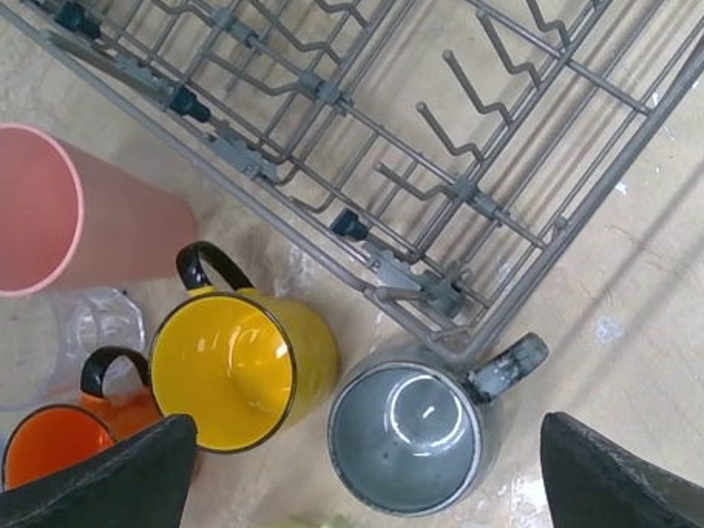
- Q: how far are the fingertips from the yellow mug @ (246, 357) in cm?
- 28 centimeters.
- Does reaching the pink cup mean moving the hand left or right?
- Left.
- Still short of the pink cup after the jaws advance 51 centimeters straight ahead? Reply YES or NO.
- NO.
